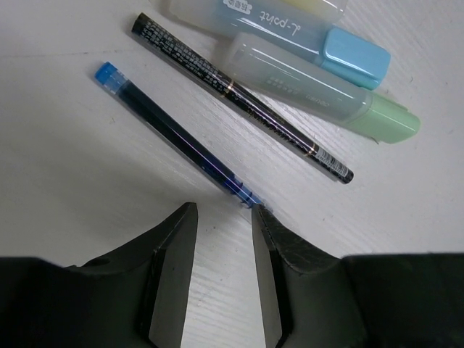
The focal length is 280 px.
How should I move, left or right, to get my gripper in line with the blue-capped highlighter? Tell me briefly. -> That's right.
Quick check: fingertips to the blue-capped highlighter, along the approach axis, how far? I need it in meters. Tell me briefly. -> Around 0.055 meters to go.
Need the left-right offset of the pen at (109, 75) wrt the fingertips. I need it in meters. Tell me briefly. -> It's 0.047 meters left.
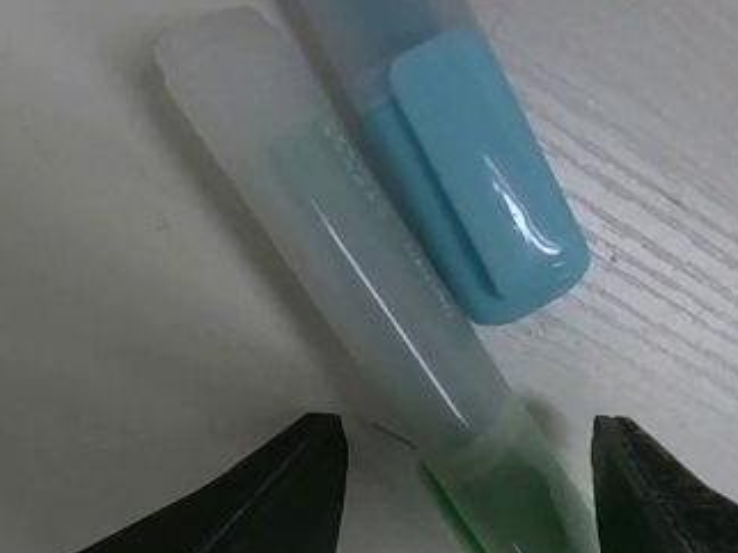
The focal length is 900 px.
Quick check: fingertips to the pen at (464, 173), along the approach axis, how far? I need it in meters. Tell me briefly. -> Around 0.023 meters to go.
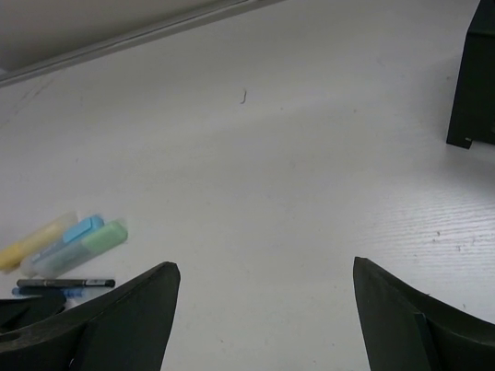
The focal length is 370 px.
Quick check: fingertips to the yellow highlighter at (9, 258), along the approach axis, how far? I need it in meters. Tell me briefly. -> Around 0.162 meters to go.
